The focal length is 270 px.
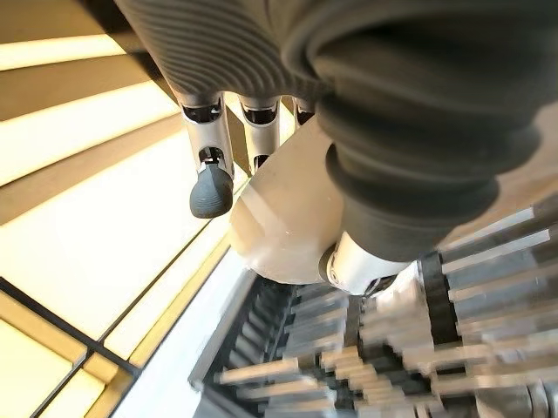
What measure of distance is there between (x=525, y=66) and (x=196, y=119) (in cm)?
10.1

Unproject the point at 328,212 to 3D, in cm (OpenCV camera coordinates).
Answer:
(1.6, -0.5, 10.2)

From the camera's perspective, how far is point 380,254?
0.082m

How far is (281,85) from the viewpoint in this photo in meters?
0.083

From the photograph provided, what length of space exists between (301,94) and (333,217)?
0.044 meters

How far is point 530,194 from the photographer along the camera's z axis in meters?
0.084

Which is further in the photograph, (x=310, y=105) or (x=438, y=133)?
(x=310, y=105)

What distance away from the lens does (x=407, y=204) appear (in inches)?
2.36

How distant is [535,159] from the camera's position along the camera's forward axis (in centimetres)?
7.0

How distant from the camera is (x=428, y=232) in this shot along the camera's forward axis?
6.5cm

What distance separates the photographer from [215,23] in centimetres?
6.0

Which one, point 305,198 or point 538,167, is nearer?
point 538,167

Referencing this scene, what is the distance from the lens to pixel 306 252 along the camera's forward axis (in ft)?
0.384

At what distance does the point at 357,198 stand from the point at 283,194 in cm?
4.4

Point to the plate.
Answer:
(288, 219)

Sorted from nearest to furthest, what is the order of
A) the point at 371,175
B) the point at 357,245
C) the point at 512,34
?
1. the point at 512,34
2. the point at 371,175
3. the point at 357,245

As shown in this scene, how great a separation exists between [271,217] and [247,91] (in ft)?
0.155

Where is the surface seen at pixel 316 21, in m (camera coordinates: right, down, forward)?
(0.005, -0.035, 0.047)
